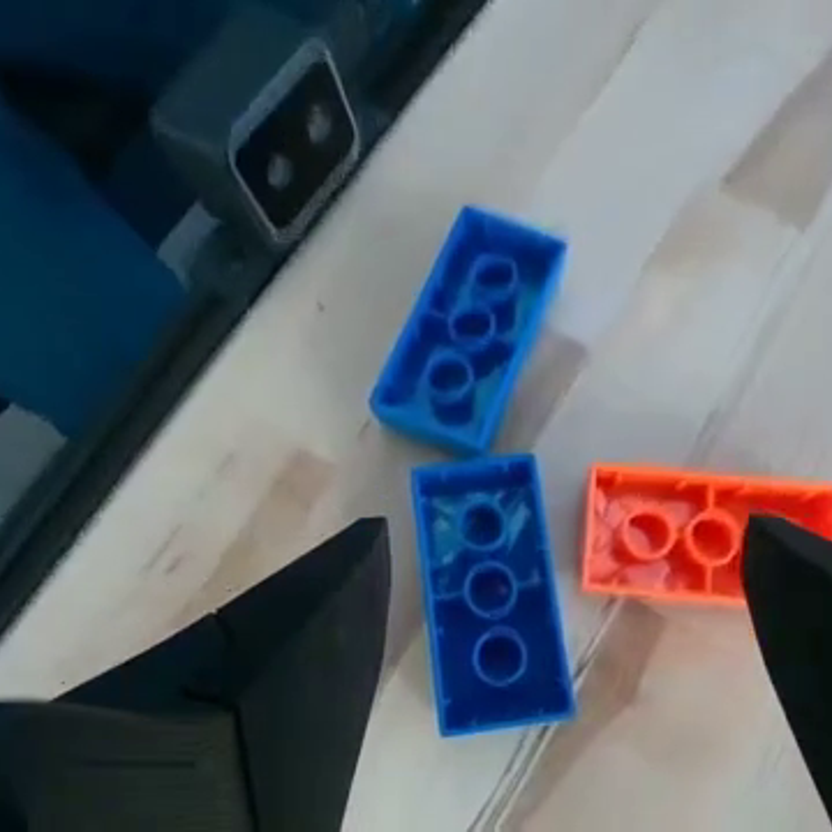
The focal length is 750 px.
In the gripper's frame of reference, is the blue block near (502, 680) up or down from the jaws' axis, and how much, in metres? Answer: Down by 0.068 metres.
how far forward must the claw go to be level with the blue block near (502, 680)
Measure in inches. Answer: 2.0 inches.
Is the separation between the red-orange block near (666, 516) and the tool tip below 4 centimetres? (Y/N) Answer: N.
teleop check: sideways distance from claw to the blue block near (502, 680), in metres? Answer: Left by 0.011 metres.
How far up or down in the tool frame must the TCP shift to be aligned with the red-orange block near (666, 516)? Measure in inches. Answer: Down by 1.3 inches.
